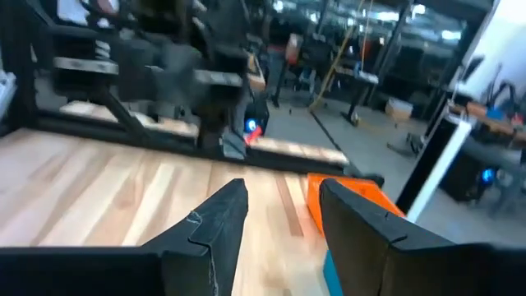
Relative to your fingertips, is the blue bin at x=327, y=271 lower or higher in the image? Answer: The blue bin at x=327, y=271 is lower in the image.
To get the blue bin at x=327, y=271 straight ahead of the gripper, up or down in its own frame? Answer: Shift down.
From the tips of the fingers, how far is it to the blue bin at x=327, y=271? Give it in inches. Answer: About 12.0 in straight-line.
